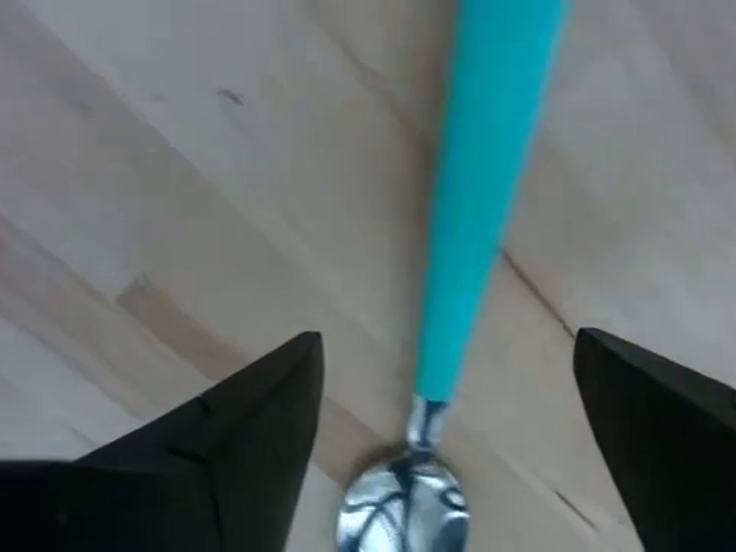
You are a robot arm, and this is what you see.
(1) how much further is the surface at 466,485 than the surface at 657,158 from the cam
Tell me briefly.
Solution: Approximately 4.6 centimeters.
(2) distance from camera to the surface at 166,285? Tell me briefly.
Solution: About 13.2 centimeters from the camera.
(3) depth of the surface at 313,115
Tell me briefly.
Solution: Looks like 10.9 centimeters.
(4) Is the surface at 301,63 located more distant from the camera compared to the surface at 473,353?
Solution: nope
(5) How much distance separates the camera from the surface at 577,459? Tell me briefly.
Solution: 14.0 centimeters from the camera.
